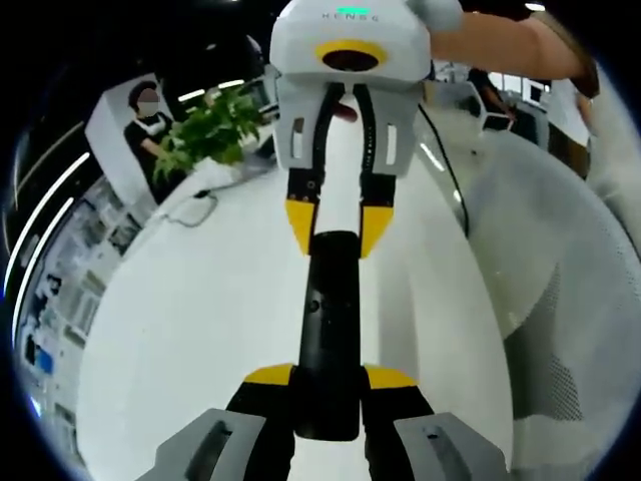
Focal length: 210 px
How far would I have to move to get from the black remote at x=328, y=331 to the spot at x=493, y=357 in a straight line?
Answer:
19.5 cm
How far would I have to move to get from the spot at x=231, y=132 to the white bench at x=189, y=331 in a straight line?
Answer:
52.1 cm
How far would I have to move to get from the spot at x=415, y=260 to the spot at x=193, y=276 in a straight line?
Answer:
41.2 cm
How far would I have to move to get from the spot at x=338, y=109 to the spot at x=158, y=232 in a straight line?
Answer:
77.9 cm
Estimate the distance from the camera to the spot at x=338, y=109.
Answer:
14.4 cm
What is the depth value of the black remote at x=328, y=331?
Answer:
12.2 cm
Is the white bench at x=189, y=331 further back in the scene than the spot at x=193, y=276? Yes or no?
Answer:
no
